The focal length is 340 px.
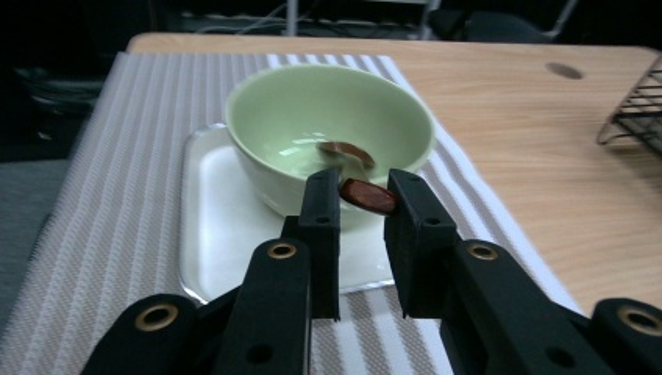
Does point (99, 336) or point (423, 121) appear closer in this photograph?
point (99, 336)

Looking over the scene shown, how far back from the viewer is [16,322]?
6.46 inches

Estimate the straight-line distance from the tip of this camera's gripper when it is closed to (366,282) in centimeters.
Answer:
9.6

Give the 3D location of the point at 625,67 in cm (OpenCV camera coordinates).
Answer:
(43.4, -17.7, 49.6)

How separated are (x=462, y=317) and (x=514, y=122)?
339mm

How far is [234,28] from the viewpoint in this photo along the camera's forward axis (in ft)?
6.16

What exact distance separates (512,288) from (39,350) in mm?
202

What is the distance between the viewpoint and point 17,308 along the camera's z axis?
0.552 feet

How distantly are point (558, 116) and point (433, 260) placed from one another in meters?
0.38

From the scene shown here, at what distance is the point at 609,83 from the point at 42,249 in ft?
2.04

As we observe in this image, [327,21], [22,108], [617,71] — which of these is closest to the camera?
[617,71]

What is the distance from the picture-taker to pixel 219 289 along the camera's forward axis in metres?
0.19

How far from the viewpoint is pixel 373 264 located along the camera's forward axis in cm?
20.7

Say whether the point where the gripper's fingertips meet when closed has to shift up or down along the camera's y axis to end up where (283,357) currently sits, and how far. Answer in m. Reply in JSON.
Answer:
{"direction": "down", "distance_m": 0.016}

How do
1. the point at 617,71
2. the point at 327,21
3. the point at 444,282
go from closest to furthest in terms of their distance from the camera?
the point at 444,282
the point at 617,71
the point at 327,21

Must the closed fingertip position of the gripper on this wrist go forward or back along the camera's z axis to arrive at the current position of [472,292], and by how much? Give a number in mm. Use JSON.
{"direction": "back", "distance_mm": 51}

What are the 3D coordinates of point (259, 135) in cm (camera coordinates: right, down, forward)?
(-4.8, -3.6, 23.0)

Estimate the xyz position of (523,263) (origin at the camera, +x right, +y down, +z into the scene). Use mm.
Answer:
(128, 50, 224)

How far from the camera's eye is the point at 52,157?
1.06 metres

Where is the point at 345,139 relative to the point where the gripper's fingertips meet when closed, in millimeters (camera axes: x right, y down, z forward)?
(2, -44, 144)

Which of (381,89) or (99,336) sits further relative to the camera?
(381,89)

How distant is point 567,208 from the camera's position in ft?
0.88

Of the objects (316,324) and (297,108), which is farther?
(297,108)

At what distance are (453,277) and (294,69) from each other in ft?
0.64

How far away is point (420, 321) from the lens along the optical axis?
187 mm

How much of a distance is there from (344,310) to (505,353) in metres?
0.14

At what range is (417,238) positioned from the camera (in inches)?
3.04
